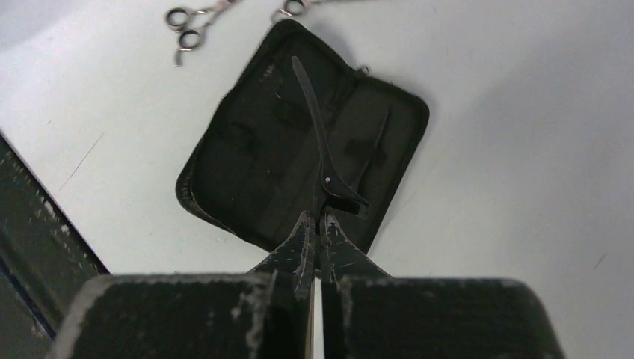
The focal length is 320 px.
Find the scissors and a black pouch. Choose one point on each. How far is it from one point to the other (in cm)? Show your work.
Scissors: at (188, 37), depth ≈ 34.9 cm
Black pouch: at (245, 182), depth ≈ 30.8 cm
Gap across the image ≈ 17.5 cm
Depth gap = 34.9 - 30.8 = 4.1 cm
Total distance = √(gap across the image² + depth gap²) = √(17.5² + 4.1²) = 18.0 cm
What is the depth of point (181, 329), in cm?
3.1
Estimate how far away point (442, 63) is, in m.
0.373
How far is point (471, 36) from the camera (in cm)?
38.4
